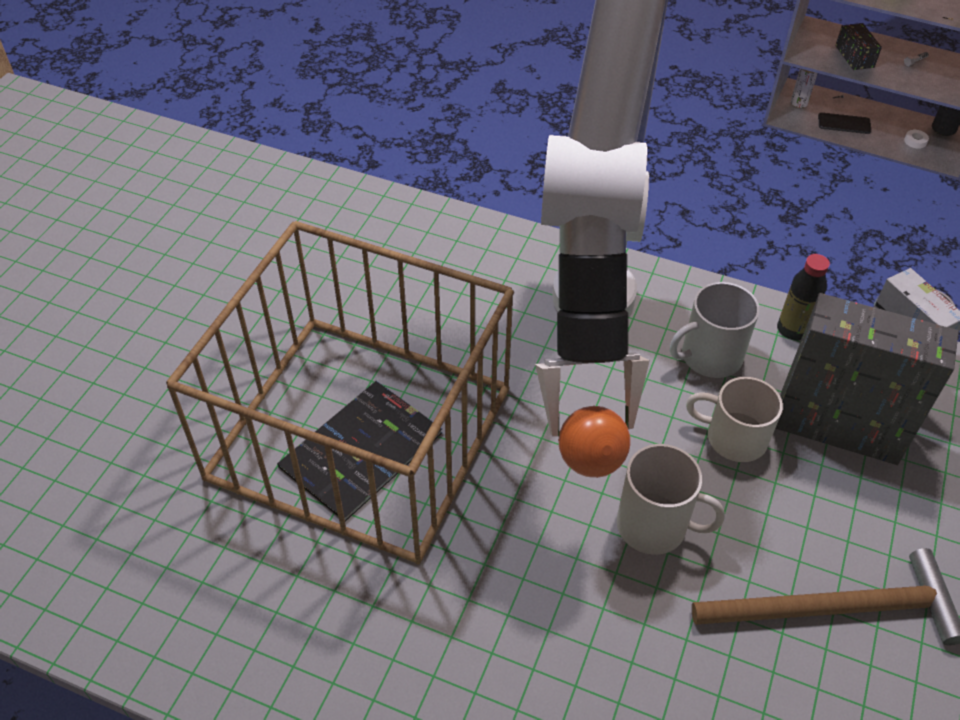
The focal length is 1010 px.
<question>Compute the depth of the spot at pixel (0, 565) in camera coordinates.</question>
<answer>Approx. 121 centimeters.</answer>
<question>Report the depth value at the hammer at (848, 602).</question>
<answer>Approx. 116 centimeters.</answer>
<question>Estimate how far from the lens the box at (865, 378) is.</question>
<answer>Approx. 122 centimeters.</answer>
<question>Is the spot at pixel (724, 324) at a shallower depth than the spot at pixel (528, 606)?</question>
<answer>No.</answer>
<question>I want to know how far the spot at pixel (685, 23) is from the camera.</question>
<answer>Approx. 342 centimeters.</answer>
